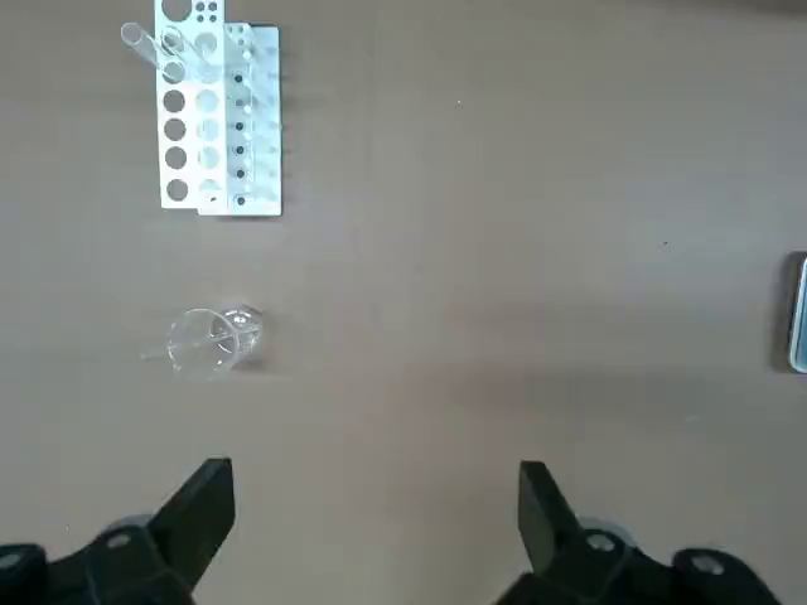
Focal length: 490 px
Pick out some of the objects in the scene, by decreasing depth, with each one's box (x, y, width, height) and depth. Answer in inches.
- white test tube rack: [121, 0, 161, 217], 19.4 in
- clear test tube: [121, 23, 66, 60], 19.1 in
- clear test tube: [161, 26, 55, 56], 18.8 in

